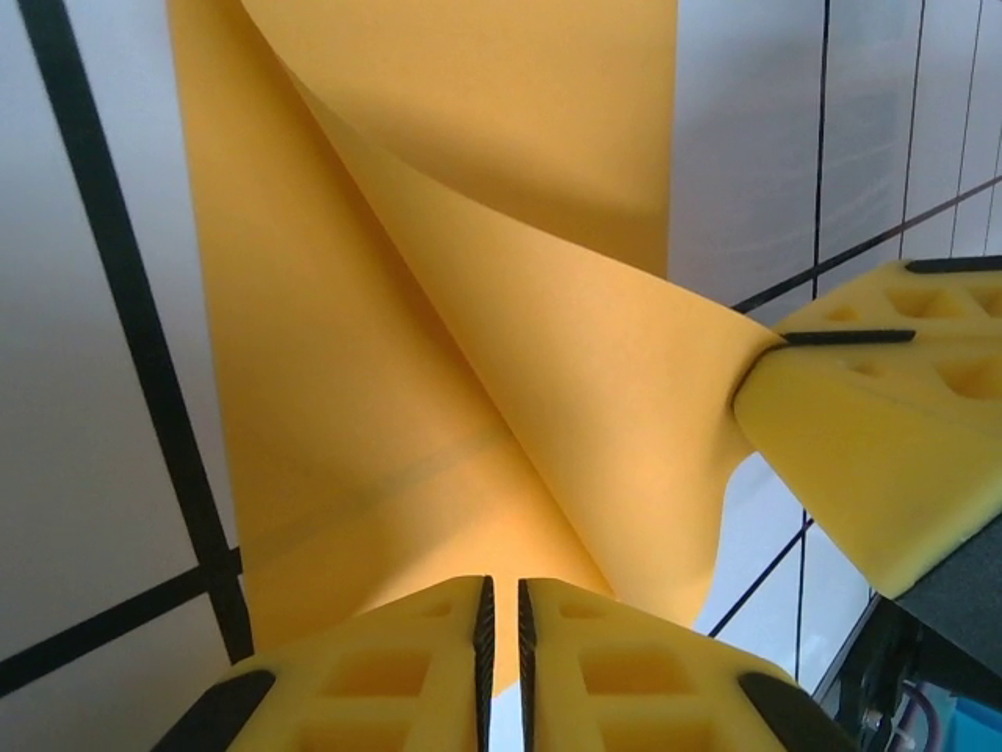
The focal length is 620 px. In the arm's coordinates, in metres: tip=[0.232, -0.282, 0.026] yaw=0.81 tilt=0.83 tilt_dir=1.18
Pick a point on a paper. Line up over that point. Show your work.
Paper: pixel (443, 126)
Spot straight below the gripper: (432, 565)
Error right in the image: about 0.002 m
Error up in the image: about 0.071 m
Image right, in the arm's axes = (cos(yaw), sin(yaw)) = (cos(0.81), sin(0.81)) = (0.689, 0.724)
Image up, in the arm's axes = (-sin(yaw), cos(yaw)) = (-0.724, 0.689)
Move = error right * image right + error up * image up = 0.002 * (0.689, 0.724) + 0.071 * (-0.724, 0.689) = (-0.050, 0.050) m
New position = tip + move = (0.232, -0.282) + (-0.050, 0.050) = (0.182, -0.232) m
Length of the move = sqrt((-0.050)^2 + 0.050^2) = 0.071 m
Lined up before moving (within 0.02 m)? 0.071 >= 0.02, so no
